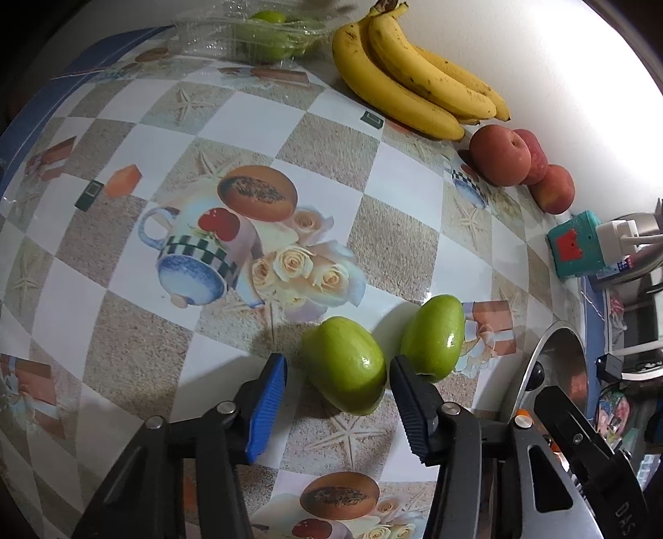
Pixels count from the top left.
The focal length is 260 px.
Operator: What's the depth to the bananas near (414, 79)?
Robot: About 6.4 inches from the camera.
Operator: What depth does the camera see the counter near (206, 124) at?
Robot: Roughly 5.6 inches from the viewpoint.
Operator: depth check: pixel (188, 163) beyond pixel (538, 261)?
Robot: No.
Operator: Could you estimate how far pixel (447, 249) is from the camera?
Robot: Somewhere near 7.1 inches.
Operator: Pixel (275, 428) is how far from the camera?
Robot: 4.8 inches from the camera.
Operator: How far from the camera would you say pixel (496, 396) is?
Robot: That's 6.8 inches.
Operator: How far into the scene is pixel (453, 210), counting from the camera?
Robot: 7.6 inches.
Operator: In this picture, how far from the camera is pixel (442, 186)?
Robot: It's about 7.7 inches away.
